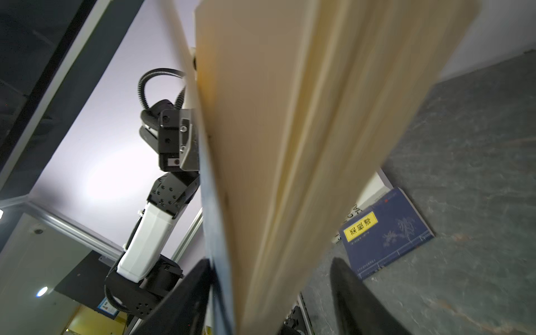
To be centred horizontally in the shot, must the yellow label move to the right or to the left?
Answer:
Left.
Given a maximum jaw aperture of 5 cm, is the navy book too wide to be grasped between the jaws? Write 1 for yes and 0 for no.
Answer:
1
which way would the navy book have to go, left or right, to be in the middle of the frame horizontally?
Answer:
Left.
